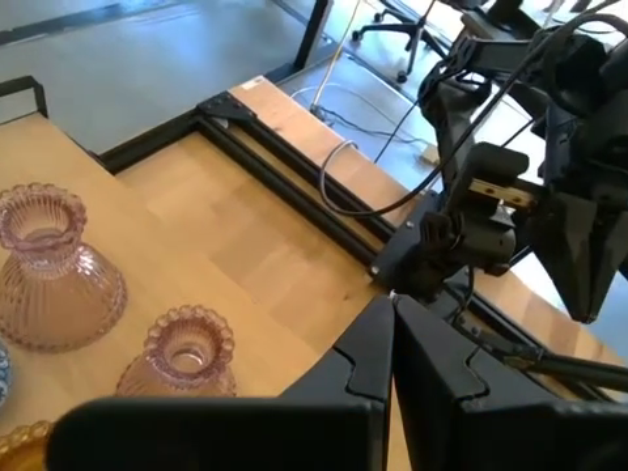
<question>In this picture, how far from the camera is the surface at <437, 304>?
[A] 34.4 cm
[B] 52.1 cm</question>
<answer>B</answer>
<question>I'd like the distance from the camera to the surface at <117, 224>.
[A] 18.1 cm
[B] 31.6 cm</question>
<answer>B</answer>
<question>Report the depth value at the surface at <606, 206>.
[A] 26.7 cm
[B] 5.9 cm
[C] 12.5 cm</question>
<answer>A</answer>
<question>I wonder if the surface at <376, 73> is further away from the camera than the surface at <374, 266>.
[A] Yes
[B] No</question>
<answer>A</answer>
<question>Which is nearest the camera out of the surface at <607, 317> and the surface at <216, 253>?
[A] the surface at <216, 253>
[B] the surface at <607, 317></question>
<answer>A</answer>
